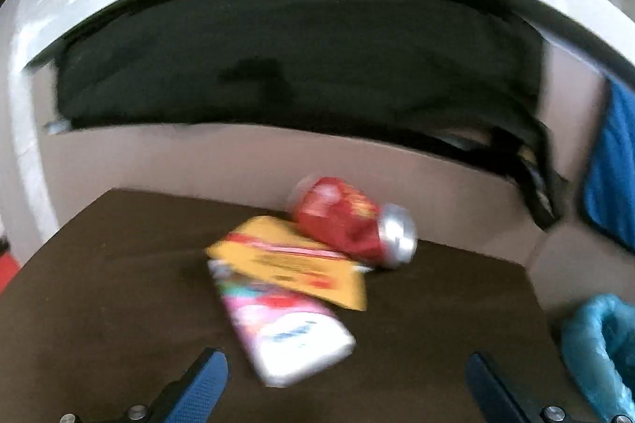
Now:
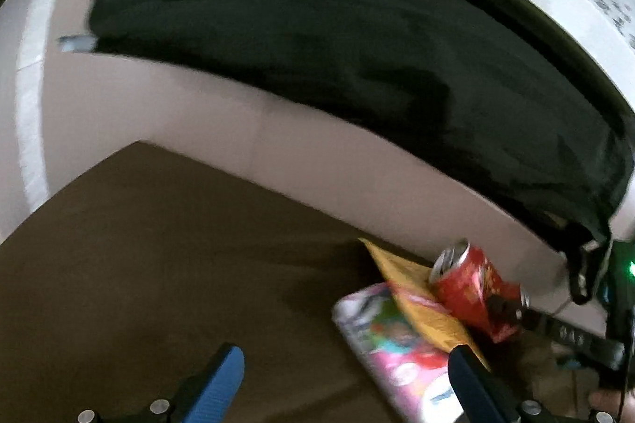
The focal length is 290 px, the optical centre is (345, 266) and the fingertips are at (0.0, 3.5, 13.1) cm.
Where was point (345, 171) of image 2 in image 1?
[246, 164]
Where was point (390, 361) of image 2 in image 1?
[237, 304]
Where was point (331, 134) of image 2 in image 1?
[225, 138]
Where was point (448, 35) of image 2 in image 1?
[278, 19]
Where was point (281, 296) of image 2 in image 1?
[177, 274]
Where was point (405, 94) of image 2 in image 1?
[254, 83]
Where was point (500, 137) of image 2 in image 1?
[350, 76]
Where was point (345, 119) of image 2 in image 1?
[228, 122]
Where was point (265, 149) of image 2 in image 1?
[193, 167]
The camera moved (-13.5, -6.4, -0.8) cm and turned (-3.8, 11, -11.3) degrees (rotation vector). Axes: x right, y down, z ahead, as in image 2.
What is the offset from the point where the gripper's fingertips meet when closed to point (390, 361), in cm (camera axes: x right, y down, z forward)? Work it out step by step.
In image 1: (237, 304)
Lens distortion: small
Without the rotation = (237, 304) rotated by (3.8, -11, 11.3) degrees = (165, 258)
Shift in x = 165 − 390 = -225 px
Pixels from centre = 165 − 345 = -180 px
Depth = (focal length × move right − pixels from centre × move ahead) / shift = (290 × (-13.5) − (-180) × (-0.8)) / (-225) = (-3915 − 144) / (-225) = -4059 / (-225) = 18.0 cm
Right of the camera ≈ 2.9 cm
Down from the camera ≈ 6.2 cm
From the fingertips = (right, down, depth) − fingertips = (2.9, 6.2, 18.0) − (0.0, 3.5, 13.1) = (2.9, 2.7, 4.9) cm
Would the fingertips close on that exact spot? no
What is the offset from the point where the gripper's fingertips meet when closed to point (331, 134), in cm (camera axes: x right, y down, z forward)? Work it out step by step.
In image 1: (225, 138)
Lens distortion: too large to triangulate
Depth by eye ≈ 24.5 cm
Right of the camera ≈ -1.3 cm
Down from the camera ≈ -12.0 cm
From the fingertips = (right, down, depth) − fingertips = (-1.3, -12.0, 24.5) − (0.0, 3.5, 13.1) = (-1.3, -15.5, 11.4) cm
Would the fingertips close on that exact spot? no
